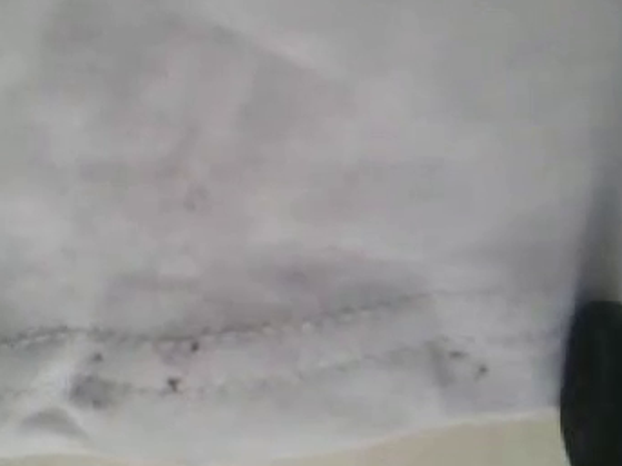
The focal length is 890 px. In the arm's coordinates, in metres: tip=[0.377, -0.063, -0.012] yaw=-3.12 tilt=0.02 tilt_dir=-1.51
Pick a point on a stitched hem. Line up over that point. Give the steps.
Stitched hem: pixel (178, 356)
Going straight down, the gripper lands at: (220, 364)
Gap right in the picture ≈ -0.005 m
Gap up in the picture ≈ 0.001 m
Picture right, in the arm's axes = (cos(yaw), sin(yaw)) = (cos(-3.12), sin(-3.12)) = (-1.000, -0.022)
Picture up, in the arm's axes = (-sin(yaw), cos(yaw)) = (0.022, -1.000)
Move = gap right × picture right + gap up × picture up = -0.005 × (-1.000, -0.022) + 0.001 × (0.022, -1.000) = (0.005, -0.001) m
New position = tip + move = (0.377, -0.063) + (0.005, -0.001) = (0.382, -0.064) m
Distance to move = √(0.005² + (-0.001)²) = 0.005 m
Lined up to begin with (within 0.02 m)? 0.005 < 0.02, so yes
